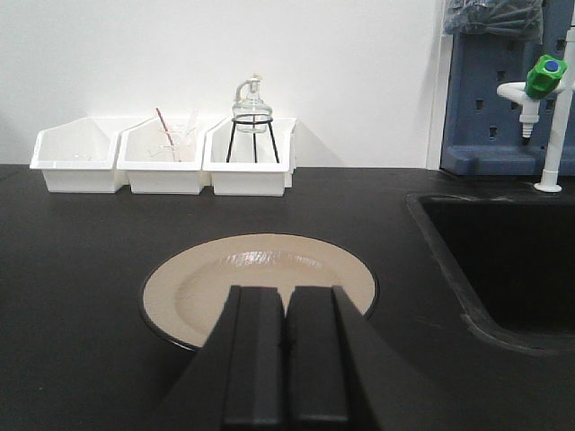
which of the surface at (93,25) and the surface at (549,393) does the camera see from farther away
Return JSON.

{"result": "surface at (93,25)"}

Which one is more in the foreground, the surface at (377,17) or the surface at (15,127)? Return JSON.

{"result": "surface at (377,17)"}

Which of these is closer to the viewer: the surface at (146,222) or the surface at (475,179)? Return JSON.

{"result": "surface at (146,222)"}

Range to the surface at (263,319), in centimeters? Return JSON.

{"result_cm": 10.0}

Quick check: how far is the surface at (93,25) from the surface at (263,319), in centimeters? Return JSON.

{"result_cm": 100.4}

